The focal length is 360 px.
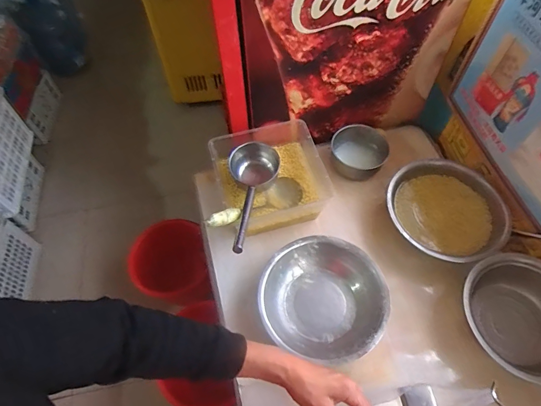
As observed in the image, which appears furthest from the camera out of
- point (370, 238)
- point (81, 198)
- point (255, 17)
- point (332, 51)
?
point (81, 198)

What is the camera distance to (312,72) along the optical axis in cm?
101.3

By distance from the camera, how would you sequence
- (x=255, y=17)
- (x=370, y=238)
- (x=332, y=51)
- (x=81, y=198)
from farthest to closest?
1. (x=81, y=198)
2. (x=370, y=238)
3. (x=332, y=51)
4. (x=255, y=17)

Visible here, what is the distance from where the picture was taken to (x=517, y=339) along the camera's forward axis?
2.917 ft

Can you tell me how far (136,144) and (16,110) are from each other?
0.550 meters

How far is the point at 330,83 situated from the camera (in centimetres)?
105.7

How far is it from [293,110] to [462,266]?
652mm

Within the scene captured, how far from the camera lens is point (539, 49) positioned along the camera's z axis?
33.24 inches

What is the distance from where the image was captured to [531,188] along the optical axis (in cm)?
94.1

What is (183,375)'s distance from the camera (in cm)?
44.2

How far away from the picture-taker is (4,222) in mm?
1439

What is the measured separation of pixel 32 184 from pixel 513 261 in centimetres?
196.0

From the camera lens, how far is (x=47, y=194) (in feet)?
6.035

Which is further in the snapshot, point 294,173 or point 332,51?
point 294,173

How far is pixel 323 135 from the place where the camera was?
4.059 ft

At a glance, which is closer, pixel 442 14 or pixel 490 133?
pixel 442 14

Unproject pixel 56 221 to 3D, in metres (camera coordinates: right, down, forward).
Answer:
(-1.011, 0.086, 1.707)

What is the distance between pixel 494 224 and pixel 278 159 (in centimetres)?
62.7

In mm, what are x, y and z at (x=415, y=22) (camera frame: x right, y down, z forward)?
(371, -464, 927)

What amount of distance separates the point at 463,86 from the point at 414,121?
243 millimetres

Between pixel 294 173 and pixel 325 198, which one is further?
pixel 294 173

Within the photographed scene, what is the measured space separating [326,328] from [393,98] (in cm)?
74.4

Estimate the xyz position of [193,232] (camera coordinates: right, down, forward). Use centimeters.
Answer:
(-28.7, 10.8, 134.1)
